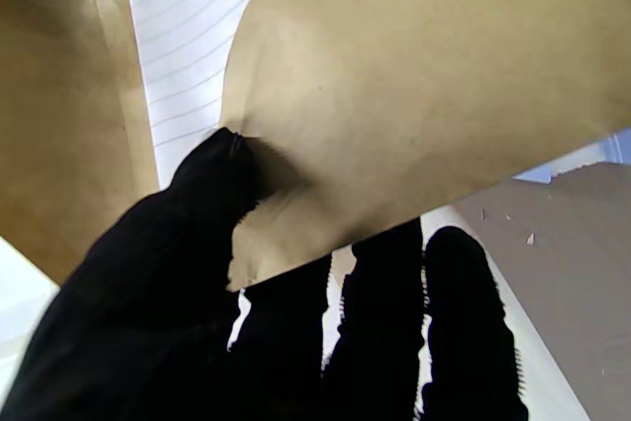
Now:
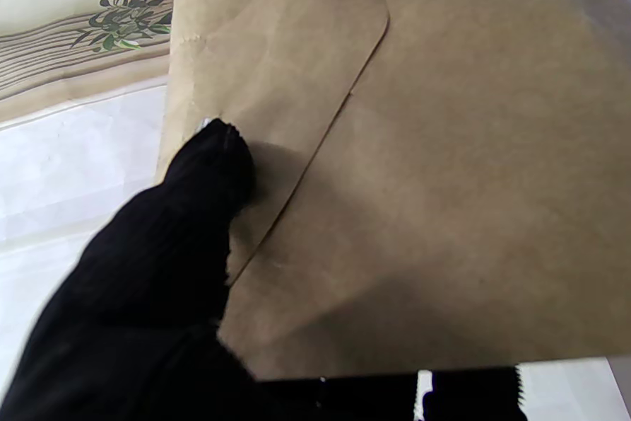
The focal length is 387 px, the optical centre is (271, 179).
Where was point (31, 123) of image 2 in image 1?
out of view
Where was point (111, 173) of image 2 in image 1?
[31, 280]
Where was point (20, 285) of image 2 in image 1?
out of view
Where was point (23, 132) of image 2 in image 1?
out of view
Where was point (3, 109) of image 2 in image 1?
out of view
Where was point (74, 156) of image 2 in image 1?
out of view
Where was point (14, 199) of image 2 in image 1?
out of view
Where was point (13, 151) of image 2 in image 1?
out of view
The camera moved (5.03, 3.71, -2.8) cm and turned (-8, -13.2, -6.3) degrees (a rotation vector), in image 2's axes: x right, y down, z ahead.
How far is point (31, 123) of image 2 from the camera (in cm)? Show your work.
Same point in image 1: out of view, so can't triangulate
Depth by eye ~ 70.3 cm
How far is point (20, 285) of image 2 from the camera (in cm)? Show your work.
Same point in image 1: out of view, so can't triangulate
Depth by eye ~ 55.1 cm
